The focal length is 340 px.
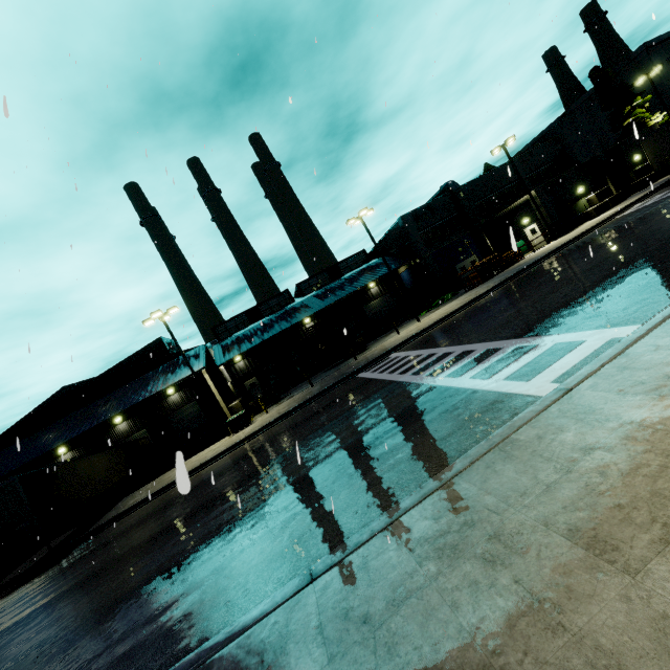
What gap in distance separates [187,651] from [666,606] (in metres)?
5.92

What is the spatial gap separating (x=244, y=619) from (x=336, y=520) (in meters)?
2.13

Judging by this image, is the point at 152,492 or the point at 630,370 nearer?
the point at 630,370

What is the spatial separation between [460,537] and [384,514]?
140 centimetres

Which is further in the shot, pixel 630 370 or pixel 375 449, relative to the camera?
pixel 375 449

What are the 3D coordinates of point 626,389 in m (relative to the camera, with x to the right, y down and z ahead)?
(4.17, 0.79, 4.79)

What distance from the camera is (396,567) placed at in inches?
156

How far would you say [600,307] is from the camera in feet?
30.4

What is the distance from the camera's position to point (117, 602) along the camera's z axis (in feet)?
26.1

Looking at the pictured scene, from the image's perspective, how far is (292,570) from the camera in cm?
549

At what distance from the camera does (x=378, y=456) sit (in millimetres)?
7820

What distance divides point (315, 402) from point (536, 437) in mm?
15261

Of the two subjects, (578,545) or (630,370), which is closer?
(578,545)

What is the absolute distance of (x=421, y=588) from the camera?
351cm

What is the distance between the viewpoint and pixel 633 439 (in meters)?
3.87

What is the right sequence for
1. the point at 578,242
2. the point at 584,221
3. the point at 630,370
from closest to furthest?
the point at 630,370
the point at 578,242
the point at 584,221

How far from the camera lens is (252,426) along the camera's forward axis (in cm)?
2189

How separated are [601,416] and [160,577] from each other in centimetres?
972

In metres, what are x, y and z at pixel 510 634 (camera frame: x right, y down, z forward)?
(1.40, 2.39, 2.67)

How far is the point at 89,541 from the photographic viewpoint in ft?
54.2

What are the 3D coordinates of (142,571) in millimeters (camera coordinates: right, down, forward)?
(-5161, 6342, 9000)

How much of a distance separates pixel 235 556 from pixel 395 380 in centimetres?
884

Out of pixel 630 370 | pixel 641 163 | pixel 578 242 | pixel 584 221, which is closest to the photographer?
pixel 630 370
